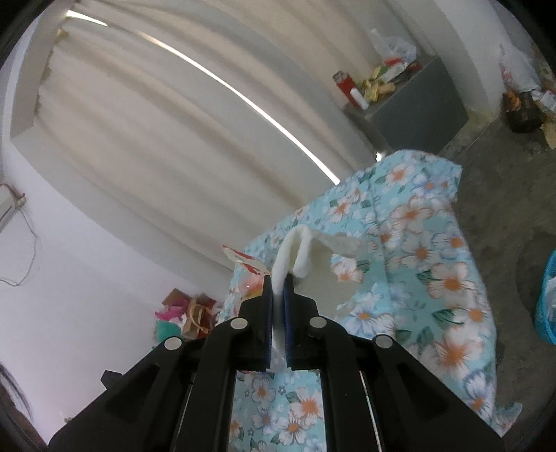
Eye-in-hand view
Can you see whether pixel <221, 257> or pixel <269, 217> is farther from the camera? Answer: Pixel <221, 257>
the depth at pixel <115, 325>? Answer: 1.26m
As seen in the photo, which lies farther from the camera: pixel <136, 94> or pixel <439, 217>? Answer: Pixel <136, 94>
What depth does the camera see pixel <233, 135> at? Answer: 1.04m
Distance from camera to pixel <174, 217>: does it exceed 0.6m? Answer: Yes
